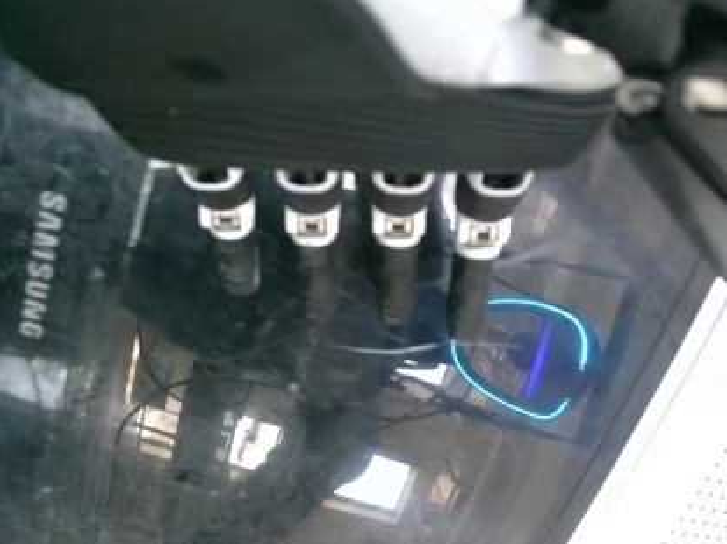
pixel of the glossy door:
x=283, y=439
